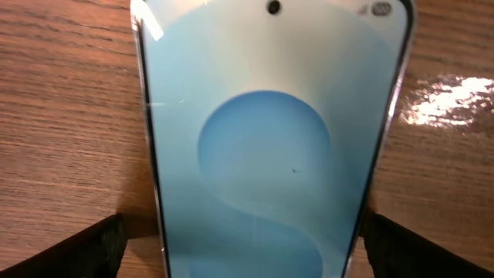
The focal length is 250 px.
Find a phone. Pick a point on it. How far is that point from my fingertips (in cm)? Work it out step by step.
Where the fingertips would meet: pixel (244, 228), depth ≈ 9.5 cm
Phone: pixel (272, 73), depth ≈ 7.5 cm
Ahead = object depth − fingertip depth = 7.5 − 9.5 = -2.0 cm
Right of the fingertips ≈ 0.8 cm
Down from the fingertips ≈ -5.3 cm
Total distance = √(ahead² + right² + down²) = √((-2.0)² + 0.8² + (-5.3)²) = 5.7 cm
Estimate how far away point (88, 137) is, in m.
0.09
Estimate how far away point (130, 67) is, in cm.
7.7
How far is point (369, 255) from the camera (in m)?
0.09
